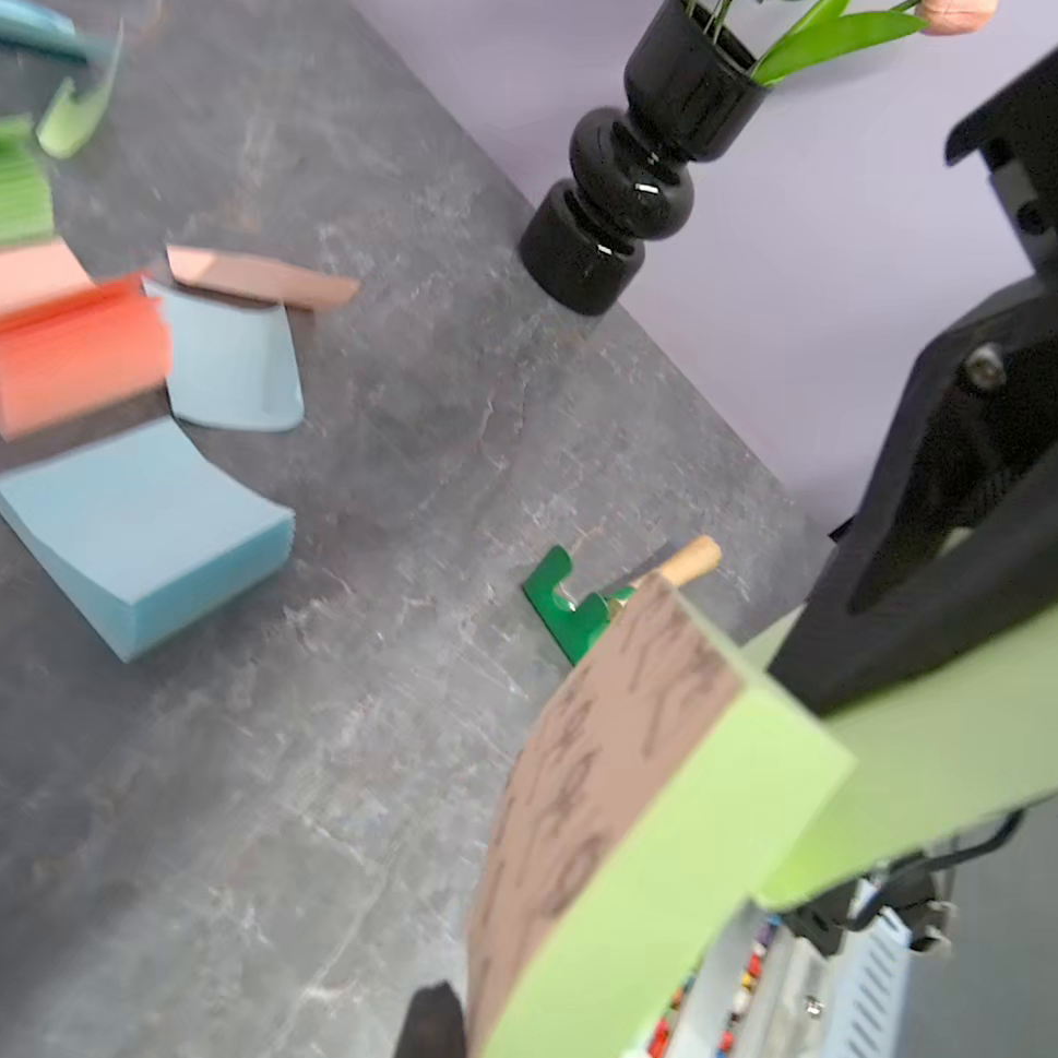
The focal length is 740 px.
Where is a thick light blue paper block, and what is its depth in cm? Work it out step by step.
Location: (139, 526)
Edge pixels: (91, 445), (219, 604)
Size in the image = sqrt((219 - 91)**2 + (604 - 445)**2) = 204 px
Actual size ~ 7.8 cm
Depth = focal length * actual size / size in the image = 740 * 7.8 / 204 = 28.3 cm
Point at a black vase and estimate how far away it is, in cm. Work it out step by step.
Location: (627, 199)
Edge pixels: (580, 121), (693, 199)
Size in the image = sqrt((693 - 580)**2 + (199 - 121)**2) = 137 px
Actual size ~ 9.5 cm
Depth = focal length * actual size / size in the image = 740 * 9.5 / 137 = 51.3 cm
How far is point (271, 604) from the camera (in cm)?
30.8
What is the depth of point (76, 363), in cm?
29.0
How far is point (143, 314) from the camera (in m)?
0.305
